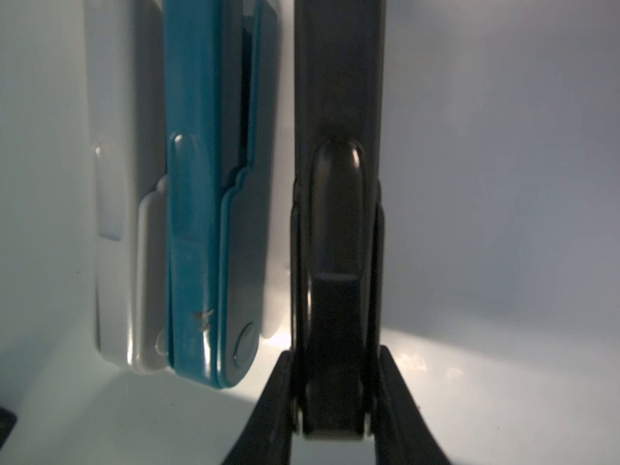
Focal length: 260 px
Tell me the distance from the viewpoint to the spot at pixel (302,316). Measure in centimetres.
The distance from the camera to the spot at pixel (302,316) is 7 centimeters.
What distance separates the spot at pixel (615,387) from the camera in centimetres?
The estimated depth of the spot at pixel (615,387) from the camera is 9 centimeters.
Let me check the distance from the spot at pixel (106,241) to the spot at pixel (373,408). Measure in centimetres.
The Euclidean distance from the spot at pixel (106,241) to the spot at pixel (373,408) measures 10 centimeters.
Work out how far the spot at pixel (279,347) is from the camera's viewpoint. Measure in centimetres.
The spot at pixel (279,347) appears at a camera distance of 13 centimeters.
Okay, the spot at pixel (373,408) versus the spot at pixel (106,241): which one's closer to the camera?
Looking at the spot at pixel (373,408) and the spot at pixel (106,241), what sits nearer the lens is the spot at pixel (373,408).
